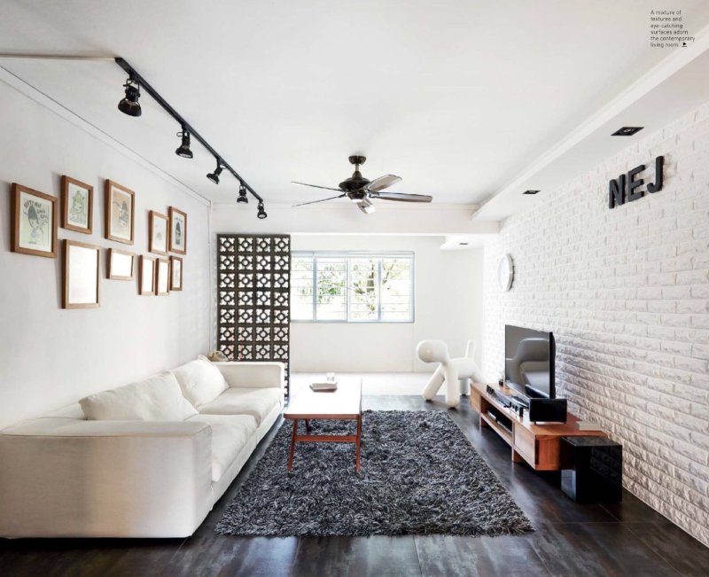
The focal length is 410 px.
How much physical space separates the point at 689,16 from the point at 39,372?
3.72 metres

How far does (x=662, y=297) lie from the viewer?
99.5 inches

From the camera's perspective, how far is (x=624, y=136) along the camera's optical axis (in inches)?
105

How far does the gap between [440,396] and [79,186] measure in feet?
15.5

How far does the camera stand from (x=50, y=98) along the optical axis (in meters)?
2.52

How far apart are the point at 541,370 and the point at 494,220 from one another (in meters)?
2.55

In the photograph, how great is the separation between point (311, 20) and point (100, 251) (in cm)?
227

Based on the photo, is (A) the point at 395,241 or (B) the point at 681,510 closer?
(B) the point at 681,510

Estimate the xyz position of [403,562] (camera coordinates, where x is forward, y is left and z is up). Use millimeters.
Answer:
(2080, -247, -1377)

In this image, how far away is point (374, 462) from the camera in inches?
129

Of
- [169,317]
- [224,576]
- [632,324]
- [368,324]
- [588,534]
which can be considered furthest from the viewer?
[368,324]

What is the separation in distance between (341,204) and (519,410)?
3150mm

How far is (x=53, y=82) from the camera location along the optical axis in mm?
2332

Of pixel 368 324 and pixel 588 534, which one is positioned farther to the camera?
pixel 368 324

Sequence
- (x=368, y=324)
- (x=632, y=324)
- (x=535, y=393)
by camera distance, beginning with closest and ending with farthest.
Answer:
(x=632, y=324)
(x=535, y=393)
(x=368, y=324)

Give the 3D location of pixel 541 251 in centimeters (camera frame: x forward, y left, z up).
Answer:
(423, -191, 38)

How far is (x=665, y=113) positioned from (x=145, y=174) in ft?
12.7

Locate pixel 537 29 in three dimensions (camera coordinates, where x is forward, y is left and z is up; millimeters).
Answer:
(1808, -800, 1131)

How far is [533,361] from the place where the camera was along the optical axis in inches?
143

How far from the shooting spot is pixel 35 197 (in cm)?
242

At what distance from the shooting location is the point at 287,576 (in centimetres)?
197

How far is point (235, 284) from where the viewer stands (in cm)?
542
